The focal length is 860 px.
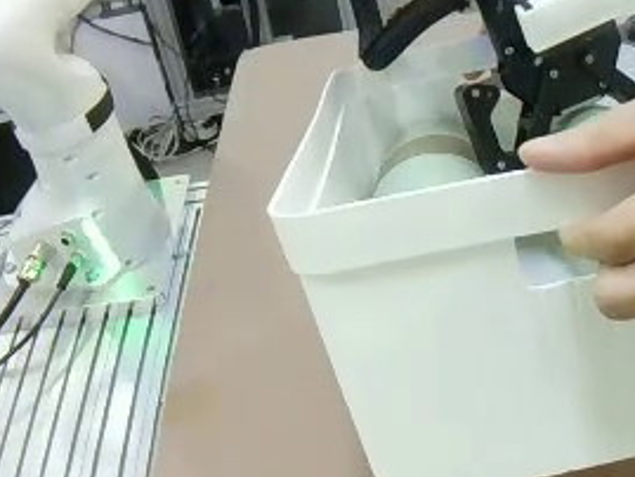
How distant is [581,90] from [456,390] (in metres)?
0.218

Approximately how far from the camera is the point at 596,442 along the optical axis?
15.18 inches

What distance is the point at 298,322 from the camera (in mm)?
699

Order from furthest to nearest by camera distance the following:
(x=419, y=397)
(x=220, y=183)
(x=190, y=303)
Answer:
(x=220, y=183) → (x=190, y=303) → (x=419, y=397)

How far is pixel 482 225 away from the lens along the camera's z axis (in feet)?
1.095

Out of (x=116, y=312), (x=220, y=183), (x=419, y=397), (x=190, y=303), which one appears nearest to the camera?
(x=419, y=397)

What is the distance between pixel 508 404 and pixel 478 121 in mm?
194

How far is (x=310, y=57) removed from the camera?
106.4 cm

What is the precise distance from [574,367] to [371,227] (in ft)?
0.381

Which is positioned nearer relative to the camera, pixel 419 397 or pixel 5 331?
pixel 419 397

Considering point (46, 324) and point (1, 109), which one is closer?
point (1, 109)

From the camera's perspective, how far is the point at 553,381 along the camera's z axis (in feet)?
1.215

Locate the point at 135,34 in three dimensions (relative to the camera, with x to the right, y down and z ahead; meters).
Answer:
(-0.595, -0.645, 2.616)

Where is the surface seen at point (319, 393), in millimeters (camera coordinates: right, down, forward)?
(0, 117, 635)

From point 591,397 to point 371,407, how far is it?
103 millimetres

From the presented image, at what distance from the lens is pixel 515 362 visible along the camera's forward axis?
36.7 cm

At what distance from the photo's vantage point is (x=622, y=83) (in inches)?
19.46

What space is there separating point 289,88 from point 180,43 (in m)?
1.664

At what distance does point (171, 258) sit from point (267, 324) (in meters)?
0.357

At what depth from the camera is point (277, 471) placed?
58.8 centimetres

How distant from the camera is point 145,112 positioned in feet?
8.897

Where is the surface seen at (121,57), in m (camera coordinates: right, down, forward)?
(-0.640, -0.571, 2.627)

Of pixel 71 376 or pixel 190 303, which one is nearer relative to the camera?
pixel 190 303
